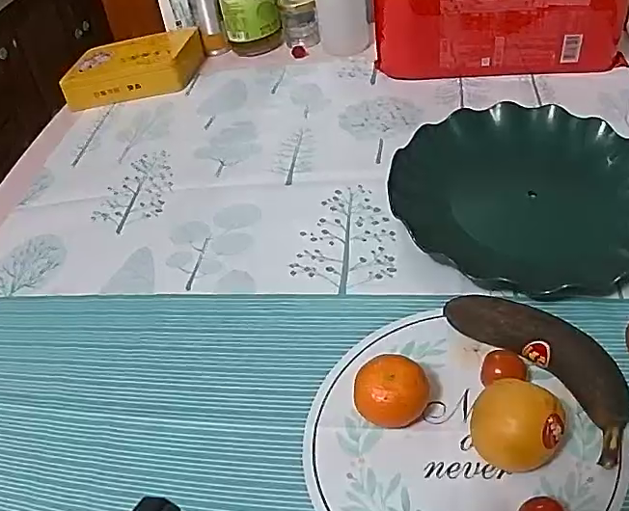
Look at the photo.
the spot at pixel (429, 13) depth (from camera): 58 cm
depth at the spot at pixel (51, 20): 172 cm
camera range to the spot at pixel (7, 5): 150 cm
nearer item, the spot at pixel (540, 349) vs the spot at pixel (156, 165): the spot at pixel (540, 349)
